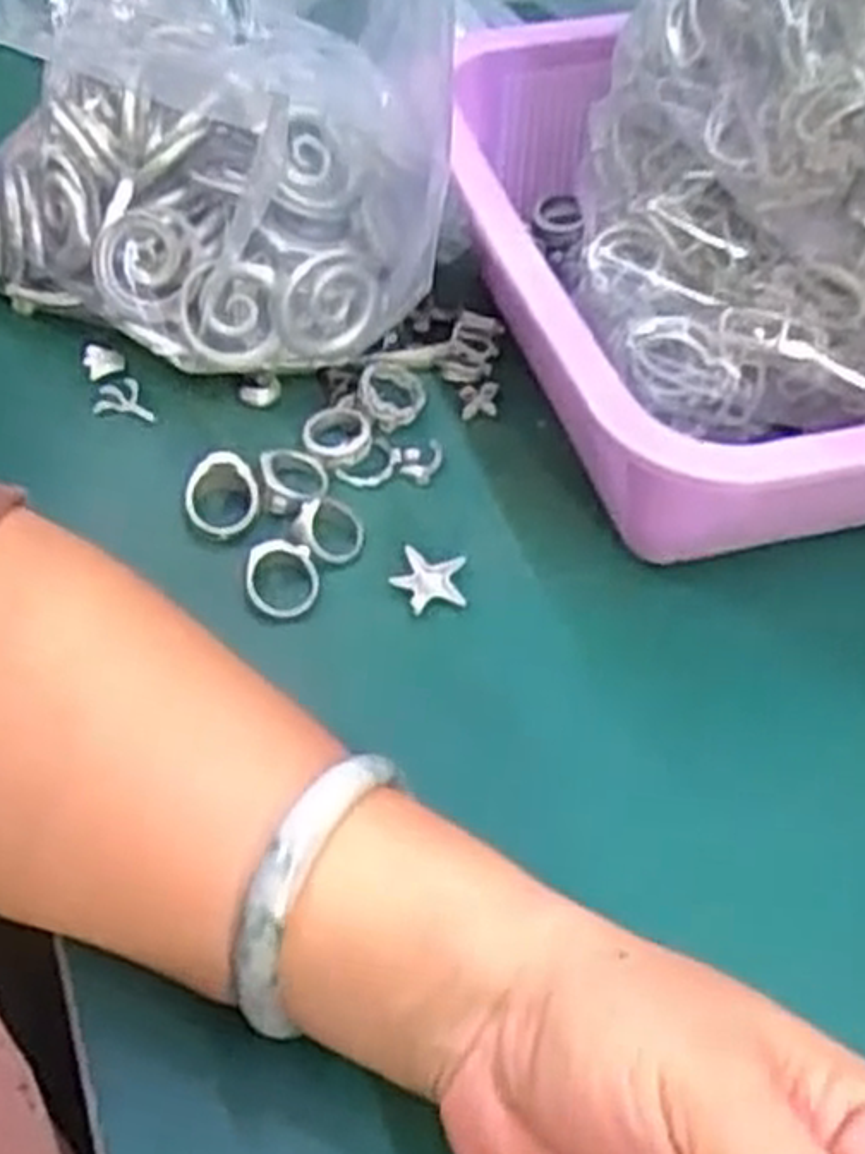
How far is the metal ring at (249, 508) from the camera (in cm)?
42.5
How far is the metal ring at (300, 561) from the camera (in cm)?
41.0
